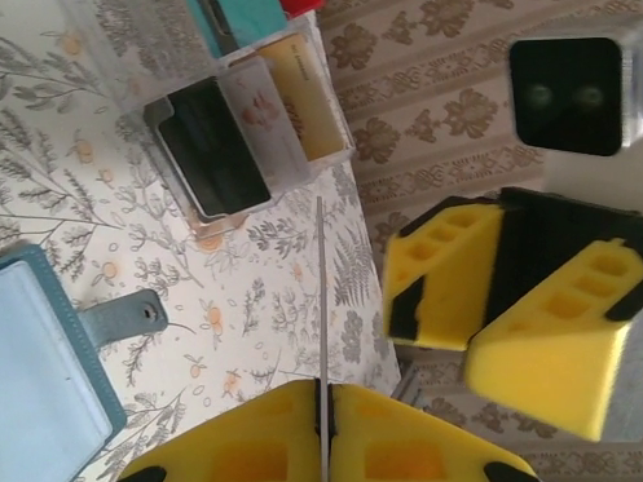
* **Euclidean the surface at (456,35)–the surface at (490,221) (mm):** 566
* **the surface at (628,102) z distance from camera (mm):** 156
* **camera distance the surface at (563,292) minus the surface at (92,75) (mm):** -149
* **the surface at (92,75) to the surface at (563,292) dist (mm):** 274
